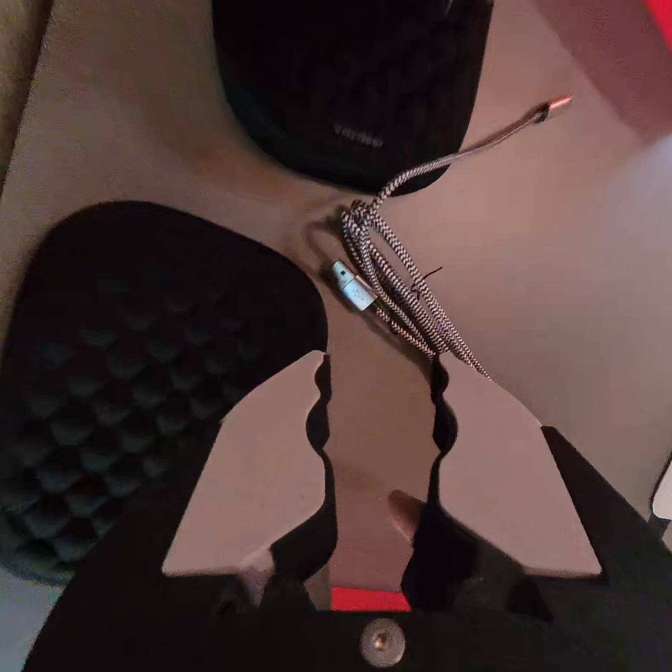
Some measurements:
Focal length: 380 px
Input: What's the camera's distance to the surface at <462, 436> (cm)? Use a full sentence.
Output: Relative to the camera, the surface at <462, 436> sits at a depth of 8.5cm.
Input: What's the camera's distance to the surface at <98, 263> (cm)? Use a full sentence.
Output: Relative to the camera, the surface at <98, 263> sits at a depth of 16.9cm.
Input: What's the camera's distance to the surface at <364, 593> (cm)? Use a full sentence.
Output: Relative to the camera, the surface at <364, 593> sits at a depth of 24.5cm.
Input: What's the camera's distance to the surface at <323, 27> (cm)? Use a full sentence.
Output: Relative to the camera, the surface at <323, 27> sits at a depth of 18.0cm.
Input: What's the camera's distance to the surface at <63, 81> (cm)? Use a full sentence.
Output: Relative to the camera, the surface at <63, 81> sits at a depth of 17.3cm.
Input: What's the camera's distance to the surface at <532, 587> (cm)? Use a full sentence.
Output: Relative to the camera, the surface at <532, 587> sits at a depth of 5.3cm.
